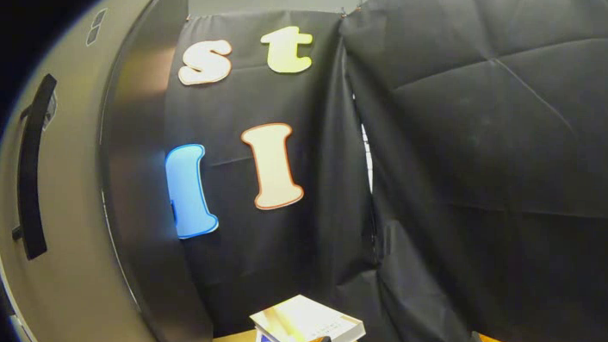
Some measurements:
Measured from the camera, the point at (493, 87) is 44.2 centimeters away.
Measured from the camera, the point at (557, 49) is 29.7 centimeters away.
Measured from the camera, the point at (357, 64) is 95.1 centimeters away.
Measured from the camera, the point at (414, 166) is 70.9 centimeters away.
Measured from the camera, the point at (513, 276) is 40.2 centimeters away.
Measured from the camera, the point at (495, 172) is 44.9 centimeters away.
